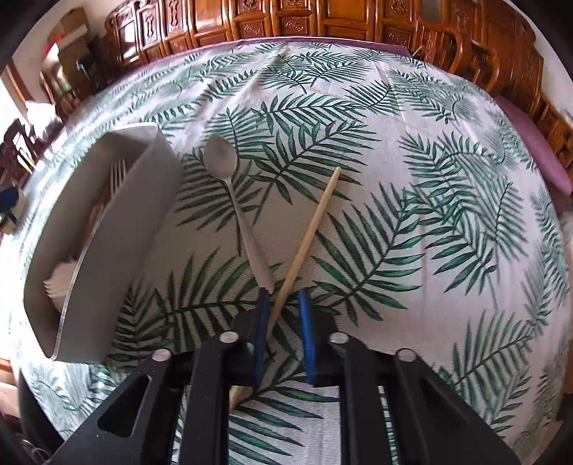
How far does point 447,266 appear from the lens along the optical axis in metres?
0.125

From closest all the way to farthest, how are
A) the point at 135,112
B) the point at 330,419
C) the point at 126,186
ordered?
the point at 330,419 < the point at 126,186 < the point at 135,112

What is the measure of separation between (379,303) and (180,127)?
0.268 meters

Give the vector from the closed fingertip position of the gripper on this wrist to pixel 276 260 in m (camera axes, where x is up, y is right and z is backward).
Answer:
(0.025, -0.007, -0.010)

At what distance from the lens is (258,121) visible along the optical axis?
0.199m

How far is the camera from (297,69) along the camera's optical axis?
0.256 meters

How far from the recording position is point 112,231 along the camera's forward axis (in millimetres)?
112

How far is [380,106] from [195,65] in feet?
1.285

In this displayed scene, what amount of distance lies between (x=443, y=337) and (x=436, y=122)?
237mm

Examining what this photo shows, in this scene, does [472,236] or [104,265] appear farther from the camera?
[472,236]

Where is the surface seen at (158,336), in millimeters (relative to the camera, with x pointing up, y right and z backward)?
(-65, -86, -123)

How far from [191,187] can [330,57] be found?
33.2 centimetres

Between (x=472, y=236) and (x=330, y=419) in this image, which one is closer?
(x=330, y=419)

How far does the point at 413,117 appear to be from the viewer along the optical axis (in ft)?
0.634

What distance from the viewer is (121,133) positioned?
15.5cm

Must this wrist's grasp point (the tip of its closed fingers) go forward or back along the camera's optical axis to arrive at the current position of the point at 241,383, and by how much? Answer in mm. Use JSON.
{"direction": "back", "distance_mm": 63}

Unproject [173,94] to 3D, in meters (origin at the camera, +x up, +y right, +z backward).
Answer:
(0.242, -0.184, -0.270)

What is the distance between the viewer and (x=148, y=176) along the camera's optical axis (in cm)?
13.2

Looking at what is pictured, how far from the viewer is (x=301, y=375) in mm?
109

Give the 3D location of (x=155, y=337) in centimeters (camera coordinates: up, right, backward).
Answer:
(-6.6, -8.9, -12.2)

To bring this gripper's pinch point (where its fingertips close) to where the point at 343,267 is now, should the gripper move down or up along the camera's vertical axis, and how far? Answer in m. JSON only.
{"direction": "up", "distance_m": 0.021}

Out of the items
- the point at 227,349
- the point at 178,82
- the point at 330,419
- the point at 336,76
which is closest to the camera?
the point at 227,349

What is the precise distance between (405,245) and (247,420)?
0.498 feet

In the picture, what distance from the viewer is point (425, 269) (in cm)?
12.6

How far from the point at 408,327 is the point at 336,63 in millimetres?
375

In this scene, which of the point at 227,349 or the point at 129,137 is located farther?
the point at 129,137

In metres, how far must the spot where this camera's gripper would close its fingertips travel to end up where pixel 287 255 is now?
0.029
